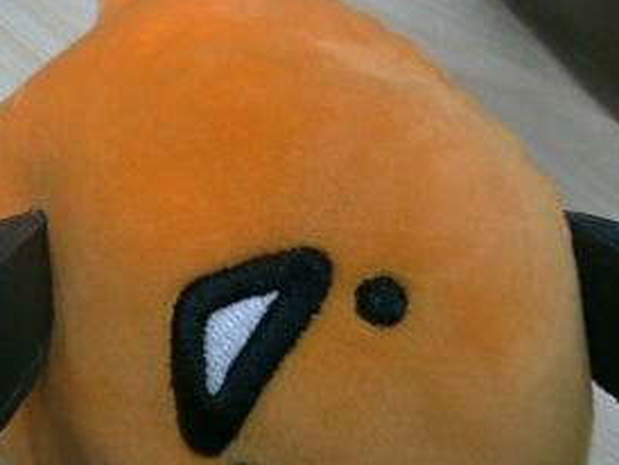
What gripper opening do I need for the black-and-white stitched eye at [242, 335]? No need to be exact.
Roughly 17 mm

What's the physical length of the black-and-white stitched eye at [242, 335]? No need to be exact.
Roughly 26 mm

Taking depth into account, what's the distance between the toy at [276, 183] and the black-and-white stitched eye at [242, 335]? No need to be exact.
Roughly 23 mm

